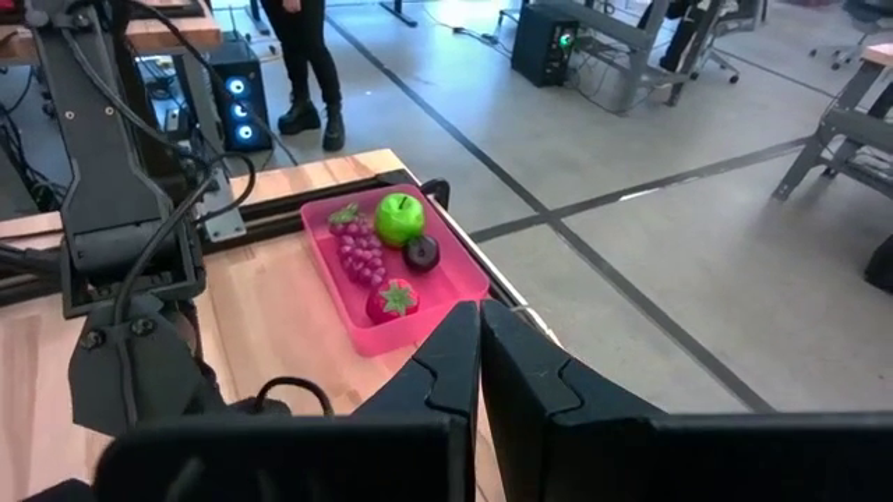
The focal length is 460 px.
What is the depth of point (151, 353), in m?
0.255
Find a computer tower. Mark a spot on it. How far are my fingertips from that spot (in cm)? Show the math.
Where the fingertips would meet: at (488, 325), depth: about 10.9 cm
Computer tower: at (547, 27), depth: about 326.1 cm
Ahead = object depth - fingertip depth = 326.1 - 10.9 = 315.2 cm
Right of the fingertips: about 73.4 cm
Down from the fingertips: about -160.7 cm
Distance = sqrt(ahead^2 + right^2 + down^2) = sqrt(315.2^2 + 73.4^2 + (-160.7)^2) = 361.3 cm
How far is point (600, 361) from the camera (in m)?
1.635
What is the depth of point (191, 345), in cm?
31.9
